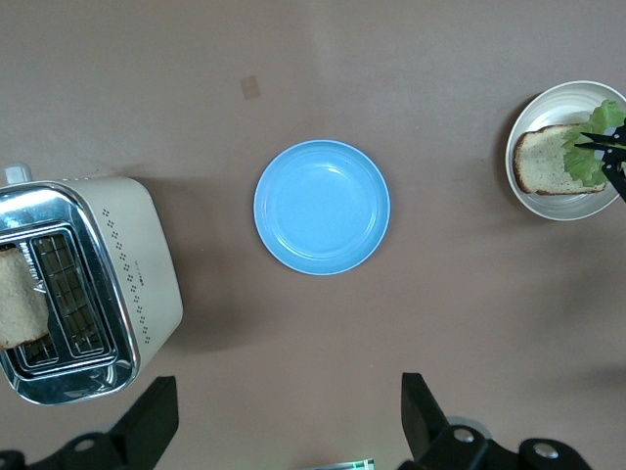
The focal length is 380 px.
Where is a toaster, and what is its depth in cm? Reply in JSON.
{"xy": [90, 239], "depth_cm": 39.5}
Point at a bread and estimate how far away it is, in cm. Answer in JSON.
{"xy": [540, 171], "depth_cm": 55.5}
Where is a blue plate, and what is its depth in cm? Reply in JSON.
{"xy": [323, 205], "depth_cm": 56.9}
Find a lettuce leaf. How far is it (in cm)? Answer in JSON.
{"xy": [581, 164], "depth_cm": 49.0}
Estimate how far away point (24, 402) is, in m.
0.63
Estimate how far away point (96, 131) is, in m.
0.55
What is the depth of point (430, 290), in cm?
60.8
